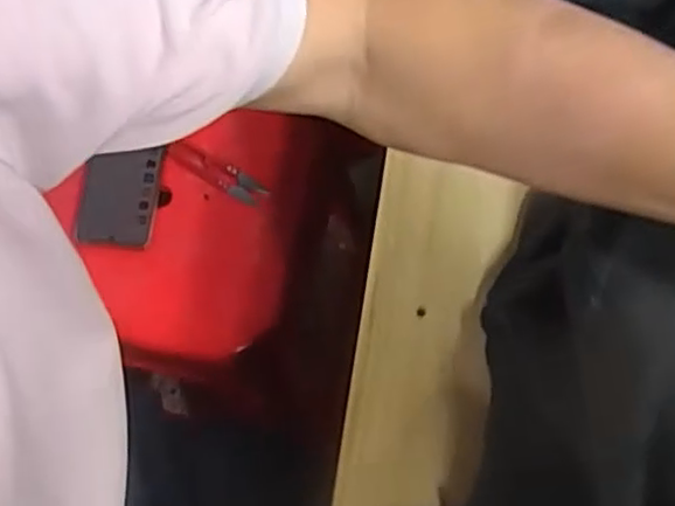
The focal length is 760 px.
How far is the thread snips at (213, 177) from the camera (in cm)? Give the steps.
Opposite edges: (172, 145), (266, 201)
Real span ≈ 11.2 cm
Span in pixels = √((266 - 172)² + (201 - 145)²) = 109 px
Distance = focal length × real span / span in pixels = 760 × 11.2 / 109 = 78.1 cm
